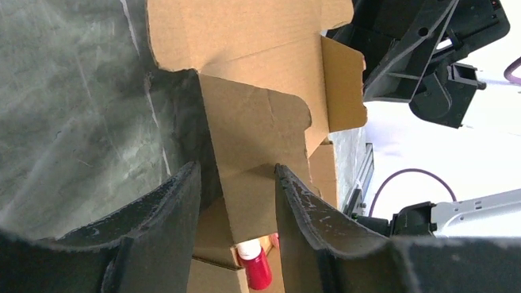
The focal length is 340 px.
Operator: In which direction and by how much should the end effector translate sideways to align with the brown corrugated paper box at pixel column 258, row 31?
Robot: Right 0.009 m.
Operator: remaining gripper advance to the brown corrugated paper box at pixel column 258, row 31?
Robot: 0.089 m.
